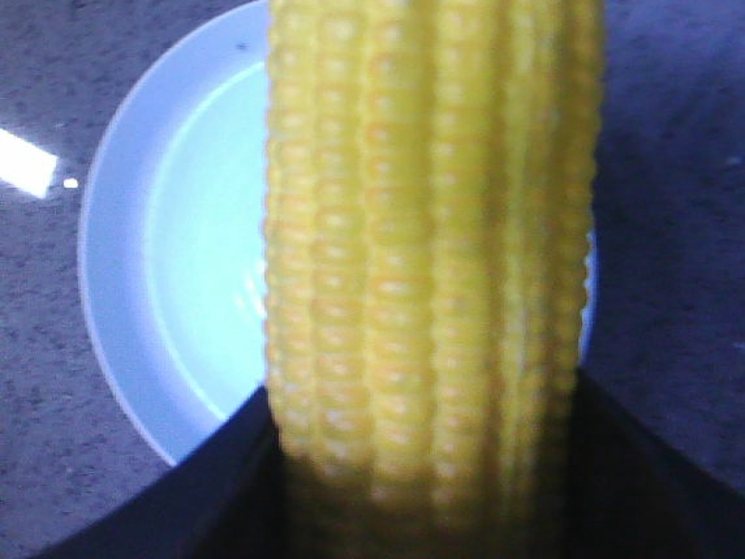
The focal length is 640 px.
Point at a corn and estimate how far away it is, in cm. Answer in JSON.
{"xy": [435, 63], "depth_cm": 7.4}
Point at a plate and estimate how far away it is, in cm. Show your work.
Position in the image: (169, 243)
Endpoints: (169, 463), (175, 46)
Span in the image = sqrt((175 - 169)^2 + (463 - 46)^2) = 417 px
Actual span ≈ 14.8 cm
Depth = focal length * actual span / span in the image = 640 * 14.8 / 417 = 22.7 cm
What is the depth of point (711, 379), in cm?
20.7
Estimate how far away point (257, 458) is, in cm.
8.1
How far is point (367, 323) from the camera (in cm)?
7.7
